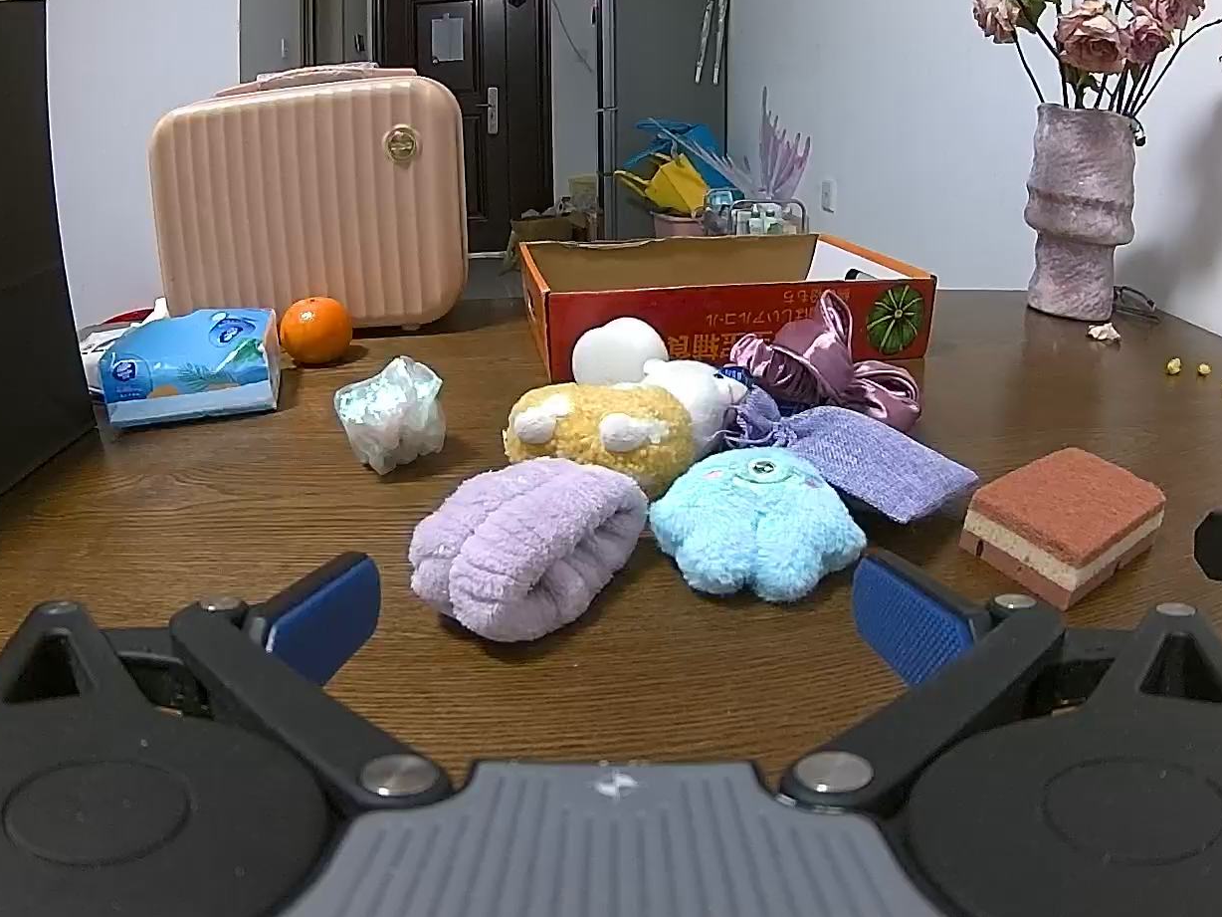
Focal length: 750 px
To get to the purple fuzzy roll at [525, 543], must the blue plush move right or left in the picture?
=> left
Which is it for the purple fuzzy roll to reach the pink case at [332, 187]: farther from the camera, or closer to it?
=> farther
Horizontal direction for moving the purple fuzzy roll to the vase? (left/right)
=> right
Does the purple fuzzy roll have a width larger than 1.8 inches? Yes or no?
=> yes
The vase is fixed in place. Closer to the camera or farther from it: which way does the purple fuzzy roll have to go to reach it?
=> farther
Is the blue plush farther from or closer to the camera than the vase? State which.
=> closer
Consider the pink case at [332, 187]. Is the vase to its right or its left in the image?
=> right
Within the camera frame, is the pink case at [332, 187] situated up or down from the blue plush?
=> up
